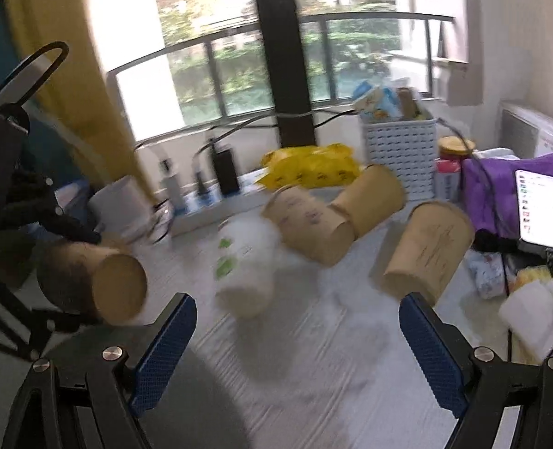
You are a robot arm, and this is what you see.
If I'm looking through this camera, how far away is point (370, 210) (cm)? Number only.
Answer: 30.0
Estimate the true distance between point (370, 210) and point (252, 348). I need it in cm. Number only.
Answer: 18.8
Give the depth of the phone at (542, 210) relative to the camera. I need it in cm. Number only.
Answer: 21.4
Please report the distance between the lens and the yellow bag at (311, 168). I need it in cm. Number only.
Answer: 37.2
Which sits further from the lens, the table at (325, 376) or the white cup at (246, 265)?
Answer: white cup
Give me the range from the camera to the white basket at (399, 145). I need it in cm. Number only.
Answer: 31.6
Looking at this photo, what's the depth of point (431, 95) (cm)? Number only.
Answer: 170.8
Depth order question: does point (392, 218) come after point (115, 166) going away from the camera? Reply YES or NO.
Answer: NO
